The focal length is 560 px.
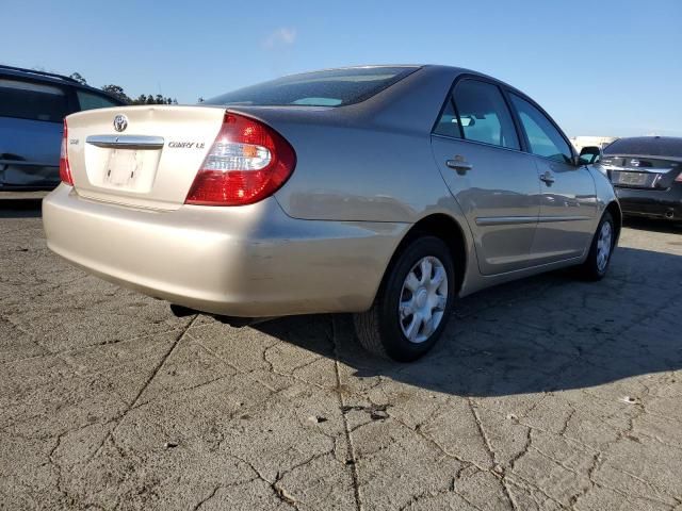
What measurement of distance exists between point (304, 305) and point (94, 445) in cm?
95

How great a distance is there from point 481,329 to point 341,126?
5.95ft

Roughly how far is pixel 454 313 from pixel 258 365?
1660 mm

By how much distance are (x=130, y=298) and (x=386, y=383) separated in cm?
199

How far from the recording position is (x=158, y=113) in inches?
95.3

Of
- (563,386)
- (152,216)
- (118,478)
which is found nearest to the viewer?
(118,478)

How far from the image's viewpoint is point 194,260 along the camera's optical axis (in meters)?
2.16

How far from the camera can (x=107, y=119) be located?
2656 mm

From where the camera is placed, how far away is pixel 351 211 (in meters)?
2.41

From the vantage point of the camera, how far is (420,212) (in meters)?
2.74

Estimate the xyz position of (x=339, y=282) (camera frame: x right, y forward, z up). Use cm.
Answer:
(-1, 244, -12)

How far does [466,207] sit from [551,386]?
3.38ft

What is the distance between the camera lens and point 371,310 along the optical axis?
2744 millimetres

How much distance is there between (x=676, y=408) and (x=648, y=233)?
6989 millimetres

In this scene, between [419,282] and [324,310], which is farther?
[419,282]

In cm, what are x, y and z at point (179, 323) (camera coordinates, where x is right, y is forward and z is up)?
(-97, 338, -41)

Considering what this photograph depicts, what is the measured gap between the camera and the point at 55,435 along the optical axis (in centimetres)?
211

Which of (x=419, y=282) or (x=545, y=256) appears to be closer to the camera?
(x=419, y=282)

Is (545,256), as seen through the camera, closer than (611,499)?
No

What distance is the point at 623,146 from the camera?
29.7 ft

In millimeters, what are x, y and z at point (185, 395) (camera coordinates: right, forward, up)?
(-685, 2488, -619)

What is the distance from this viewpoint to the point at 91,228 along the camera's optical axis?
255cm

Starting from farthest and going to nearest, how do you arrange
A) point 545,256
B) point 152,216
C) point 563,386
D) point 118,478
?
point 545,256 > point 563,386 > point 152,216 > point 118,478
